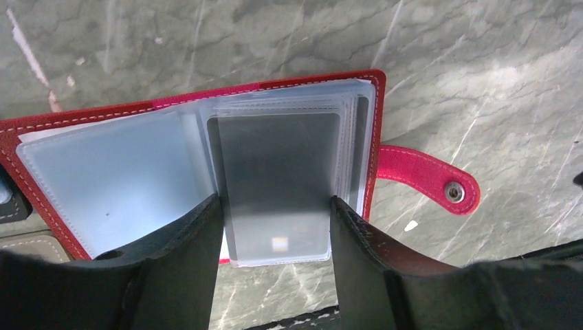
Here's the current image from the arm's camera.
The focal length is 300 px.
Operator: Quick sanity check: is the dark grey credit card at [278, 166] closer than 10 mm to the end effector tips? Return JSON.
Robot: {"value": false}
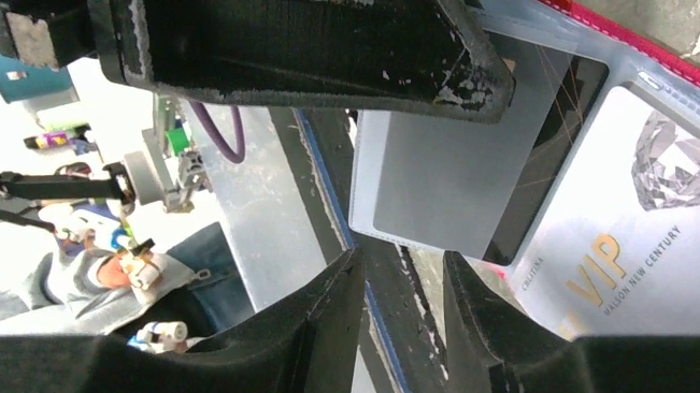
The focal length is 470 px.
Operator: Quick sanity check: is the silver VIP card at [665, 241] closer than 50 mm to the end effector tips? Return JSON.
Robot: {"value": false}
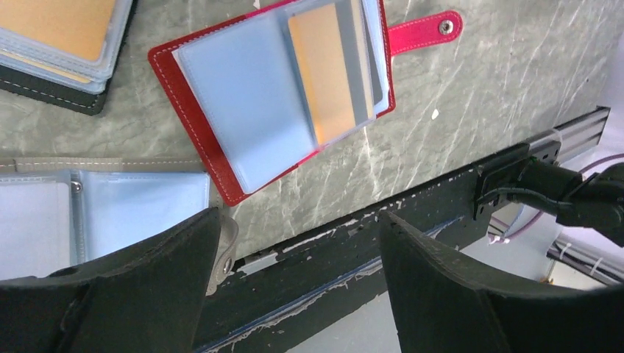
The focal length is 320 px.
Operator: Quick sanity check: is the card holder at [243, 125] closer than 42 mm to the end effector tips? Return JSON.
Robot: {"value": false}
